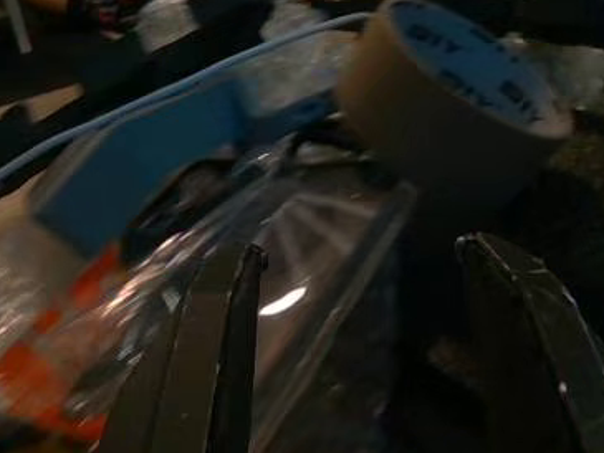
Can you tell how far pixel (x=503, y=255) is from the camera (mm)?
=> 97 mm
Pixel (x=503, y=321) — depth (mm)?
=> 91 mm
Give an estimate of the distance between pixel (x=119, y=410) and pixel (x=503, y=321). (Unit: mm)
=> 50 mm
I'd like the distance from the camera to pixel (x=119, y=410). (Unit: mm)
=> 75 mm
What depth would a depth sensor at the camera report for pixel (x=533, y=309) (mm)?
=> 84 mm
